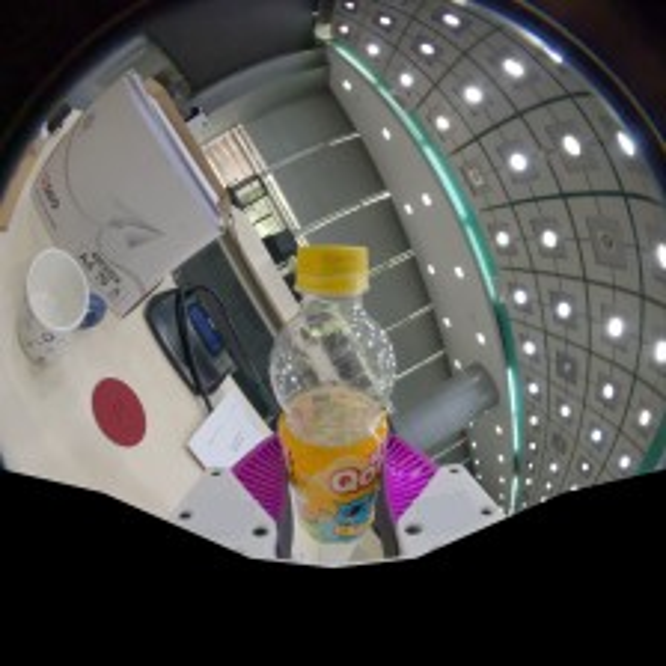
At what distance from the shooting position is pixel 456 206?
2836mm

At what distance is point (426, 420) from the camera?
4.235 metres

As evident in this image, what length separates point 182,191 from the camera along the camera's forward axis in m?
0.214

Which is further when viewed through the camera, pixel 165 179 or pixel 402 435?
pixel 402 435

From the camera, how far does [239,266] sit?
1.465 meters

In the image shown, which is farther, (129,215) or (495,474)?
(495,474)

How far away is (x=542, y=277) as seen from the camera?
1934 mm

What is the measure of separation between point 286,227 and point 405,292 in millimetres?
2922

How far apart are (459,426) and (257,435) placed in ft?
15.759

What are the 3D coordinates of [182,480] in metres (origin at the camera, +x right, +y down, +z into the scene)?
(-0.206, 0.203, 0.266)

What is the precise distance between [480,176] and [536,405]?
10.739 ft

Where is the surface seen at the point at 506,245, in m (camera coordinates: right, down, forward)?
(1.944, -0.975, 2.311)

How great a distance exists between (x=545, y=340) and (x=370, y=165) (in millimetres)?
4341

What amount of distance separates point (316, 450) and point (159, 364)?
0.375 meters

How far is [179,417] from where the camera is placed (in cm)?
33.9

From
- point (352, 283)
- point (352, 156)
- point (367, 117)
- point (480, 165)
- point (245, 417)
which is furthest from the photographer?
point (352, 156)

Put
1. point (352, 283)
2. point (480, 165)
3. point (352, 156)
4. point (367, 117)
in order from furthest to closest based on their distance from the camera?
1. point (352, 156)
2. point (367, 117)
3. point (480, 165)
4. point (352, 283)

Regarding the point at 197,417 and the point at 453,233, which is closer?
the point at 197,417

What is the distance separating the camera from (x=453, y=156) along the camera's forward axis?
2239 mm

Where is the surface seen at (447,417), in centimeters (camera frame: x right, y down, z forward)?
(205.4, 153.9, 419.3)

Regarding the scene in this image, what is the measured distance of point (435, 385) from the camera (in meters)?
6.894

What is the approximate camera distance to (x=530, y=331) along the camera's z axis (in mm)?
2548

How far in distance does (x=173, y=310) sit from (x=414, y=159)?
3.866 m
